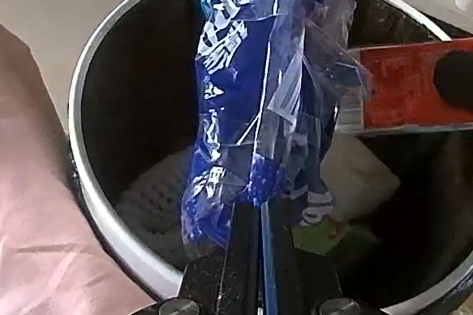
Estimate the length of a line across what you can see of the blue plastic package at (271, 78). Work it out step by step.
Physical span ≈ 5.0 cm
Edges: (195, 73), (358, 84)
Span in pixels = √((358 − 195)² + (84 − 73)²) = 163 px
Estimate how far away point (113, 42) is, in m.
0.229
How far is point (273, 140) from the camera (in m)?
0.130
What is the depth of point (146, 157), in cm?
27.4
